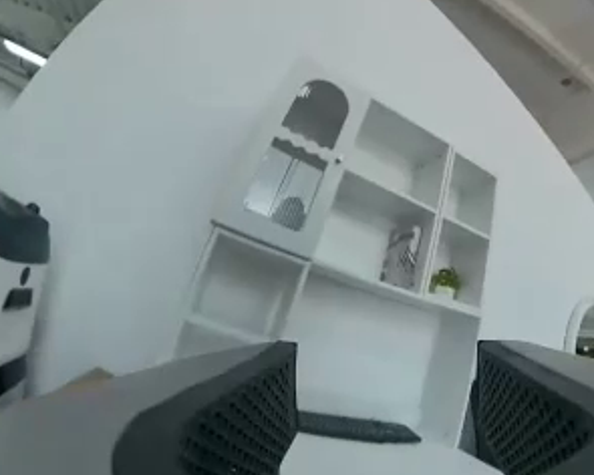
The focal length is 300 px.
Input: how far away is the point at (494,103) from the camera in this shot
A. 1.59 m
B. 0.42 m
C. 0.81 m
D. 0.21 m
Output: A. 1.59 m
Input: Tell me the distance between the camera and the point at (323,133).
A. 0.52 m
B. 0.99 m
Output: B. 0.99 m
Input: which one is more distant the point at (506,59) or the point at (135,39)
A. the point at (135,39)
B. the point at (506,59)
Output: B. the point at (506,59)
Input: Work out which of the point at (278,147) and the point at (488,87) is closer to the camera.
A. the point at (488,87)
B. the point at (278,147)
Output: B. the point at (278,147)
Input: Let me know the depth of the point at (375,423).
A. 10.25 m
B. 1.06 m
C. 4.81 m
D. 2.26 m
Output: B. 1.06 m
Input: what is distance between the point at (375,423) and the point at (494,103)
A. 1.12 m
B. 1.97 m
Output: B. 1.97 m
